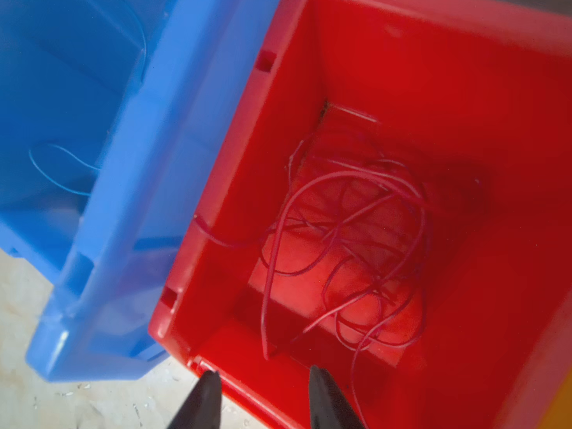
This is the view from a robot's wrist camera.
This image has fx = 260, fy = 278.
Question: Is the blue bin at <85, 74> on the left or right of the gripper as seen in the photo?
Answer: Left.

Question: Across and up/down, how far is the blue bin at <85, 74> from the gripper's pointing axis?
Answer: Left by 117 mm / up by 94 mm.

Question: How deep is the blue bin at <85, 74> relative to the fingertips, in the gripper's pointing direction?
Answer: 126 mm.

